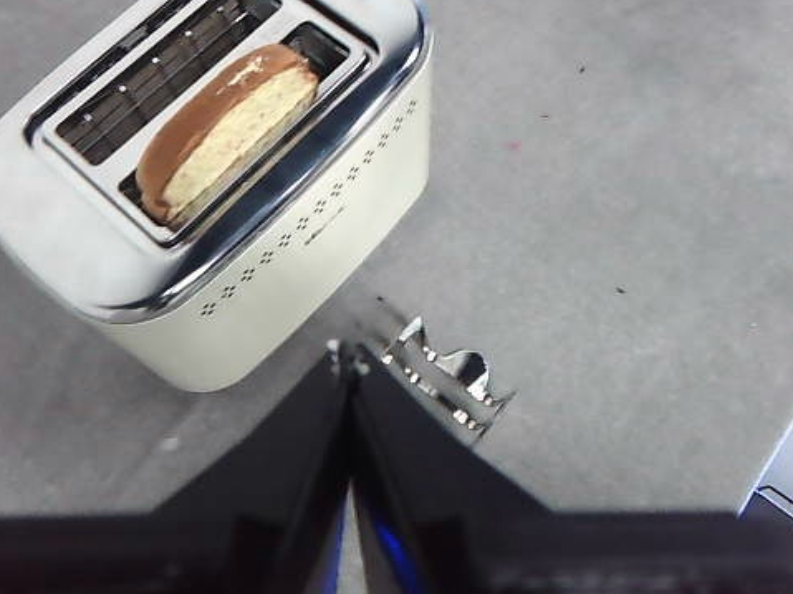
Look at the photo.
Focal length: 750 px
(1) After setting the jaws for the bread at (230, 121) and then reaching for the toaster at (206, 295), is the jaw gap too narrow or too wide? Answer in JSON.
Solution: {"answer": "too narrow"}
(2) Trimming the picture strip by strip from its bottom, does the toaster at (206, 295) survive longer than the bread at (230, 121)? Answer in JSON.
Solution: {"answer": "no"}
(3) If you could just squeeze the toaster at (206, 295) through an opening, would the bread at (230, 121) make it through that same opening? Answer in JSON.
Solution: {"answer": "yes"}
